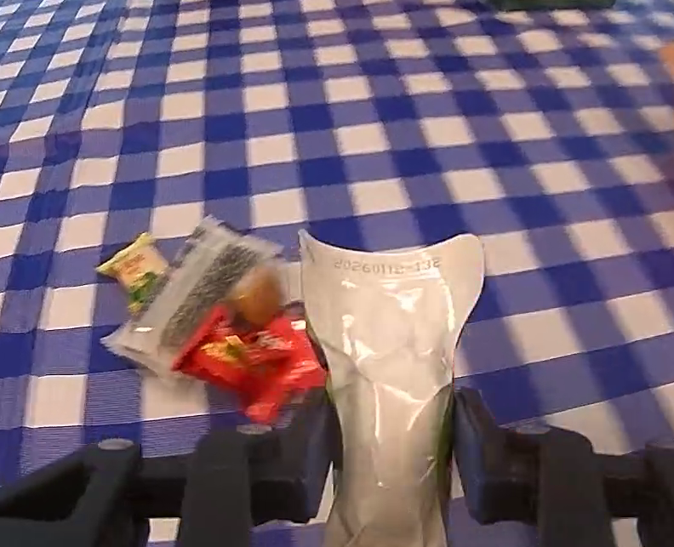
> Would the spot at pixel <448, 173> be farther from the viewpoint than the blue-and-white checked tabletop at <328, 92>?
No.
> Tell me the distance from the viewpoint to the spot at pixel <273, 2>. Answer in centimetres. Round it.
Approx. 54 centimetres.
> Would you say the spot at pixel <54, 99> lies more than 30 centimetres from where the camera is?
Yes.
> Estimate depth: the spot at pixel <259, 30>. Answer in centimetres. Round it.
Approx. 50 centimetres.
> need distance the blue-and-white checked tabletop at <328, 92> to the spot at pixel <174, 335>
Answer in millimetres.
Approx. 227 millimetres.
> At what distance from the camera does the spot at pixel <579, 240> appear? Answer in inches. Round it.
Approx. 13 inches.
